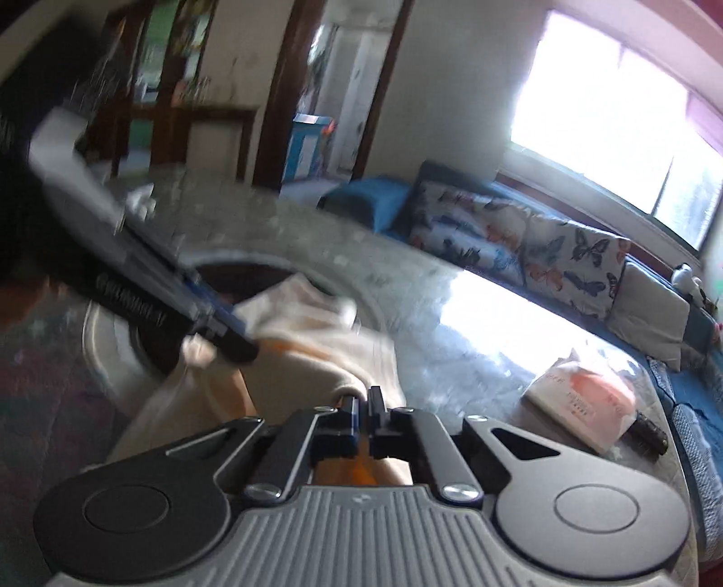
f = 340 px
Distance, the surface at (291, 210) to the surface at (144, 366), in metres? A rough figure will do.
about 0.44 metres
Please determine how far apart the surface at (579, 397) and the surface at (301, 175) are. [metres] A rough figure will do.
about 3.63 metres
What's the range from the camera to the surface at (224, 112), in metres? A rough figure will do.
about 1.83 metres
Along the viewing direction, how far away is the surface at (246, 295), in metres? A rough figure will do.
about 0.35 metres
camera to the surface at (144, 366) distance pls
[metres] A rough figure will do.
about 0.23 metres
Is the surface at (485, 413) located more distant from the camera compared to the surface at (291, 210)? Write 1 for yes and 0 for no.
0
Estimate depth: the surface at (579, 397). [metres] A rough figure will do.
about 0.28 metres
